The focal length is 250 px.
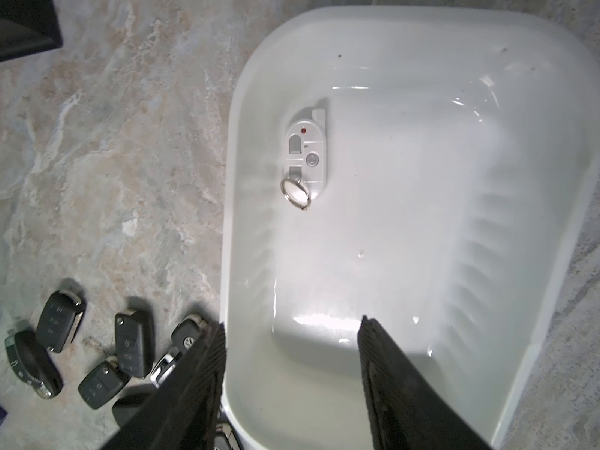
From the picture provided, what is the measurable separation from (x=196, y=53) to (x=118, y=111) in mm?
81

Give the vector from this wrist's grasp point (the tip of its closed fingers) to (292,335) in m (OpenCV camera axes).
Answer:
(-0.003, 0.034, 0.113)

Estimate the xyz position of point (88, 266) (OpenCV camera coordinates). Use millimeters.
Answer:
(-197, 36, 228)

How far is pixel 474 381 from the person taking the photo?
0.172m

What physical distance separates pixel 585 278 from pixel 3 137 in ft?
1.554

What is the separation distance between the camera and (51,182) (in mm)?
220

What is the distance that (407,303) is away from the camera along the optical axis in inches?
7.55

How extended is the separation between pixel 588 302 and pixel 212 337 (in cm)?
24.1

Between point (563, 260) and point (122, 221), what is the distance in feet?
0.982

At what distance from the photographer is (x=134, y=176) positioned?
0.209 m

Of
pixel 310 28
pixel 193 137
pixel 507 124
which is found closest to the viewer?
pixel 310 28

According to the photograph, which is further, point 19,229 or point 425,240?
point 19,229

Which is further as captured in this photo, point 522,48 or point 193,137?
point 193,137

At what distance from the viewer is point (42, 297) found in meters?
0.240

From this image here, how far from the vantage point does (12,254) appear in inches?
9.34

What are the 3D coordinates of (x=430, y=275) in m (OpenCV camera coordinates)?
(0.093, 0.034, 0.187)

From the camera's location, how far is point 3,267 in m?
0.241

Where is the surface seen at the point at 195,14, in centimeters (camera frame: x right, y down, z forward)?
(-7.7, -14.4, 18.2)

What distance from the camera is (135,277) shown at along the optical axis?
0.731 ft

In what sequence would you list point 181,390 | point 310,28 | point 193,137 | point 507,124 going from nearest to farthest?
point 181,390 → point 310,28 → point 507,124 → point 193,137

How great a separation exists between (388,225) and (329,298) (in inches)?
2.67

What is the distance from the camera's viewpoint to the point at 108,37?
19.4 cm

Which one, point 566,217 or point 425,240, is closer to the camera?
point 566,217

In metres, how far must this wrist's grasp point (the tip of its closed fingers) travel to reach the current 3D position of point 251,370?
0.119

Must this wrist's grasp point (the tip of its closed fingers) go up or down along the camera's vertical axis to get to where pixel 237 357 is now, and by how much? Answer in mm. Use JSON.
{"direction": "down", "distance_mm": 37}

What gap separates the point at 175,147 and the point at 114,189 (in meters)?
0.069

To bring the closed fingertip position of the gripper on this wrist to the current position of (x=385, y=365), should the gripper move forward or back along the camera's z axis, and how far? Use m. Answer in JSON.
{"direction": "back", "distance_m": 0.021}
